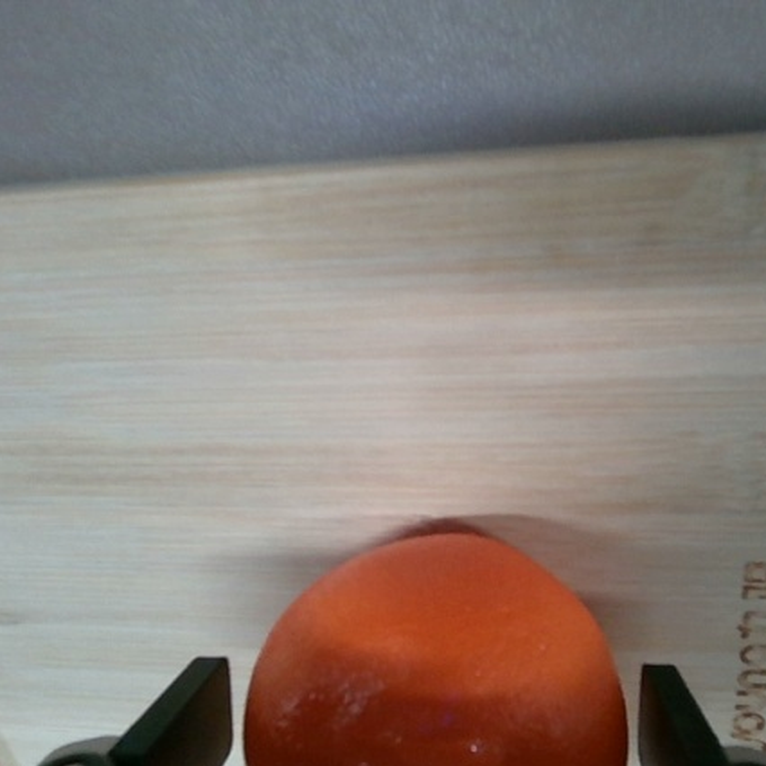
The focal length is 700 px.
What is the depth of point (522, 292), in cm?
13.4
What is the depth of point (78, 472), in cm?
16.5
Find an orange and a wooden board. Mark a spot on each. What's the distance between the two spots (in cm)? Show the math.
Orange: pixel (436, 691), depth ≈ 11.7 cm
Wooden board: pixel (441, 324), depth ≈ 13.9 cm
Gap across the image ≈ 6.5 cm
Depth gap = 13.9 − 11.7 = 2.2 cm
Distance = √(gap across the image² + depth gap²) = √(6.5² + 2.2²) = 6.9 cm
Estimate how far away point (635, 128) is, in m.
0.13
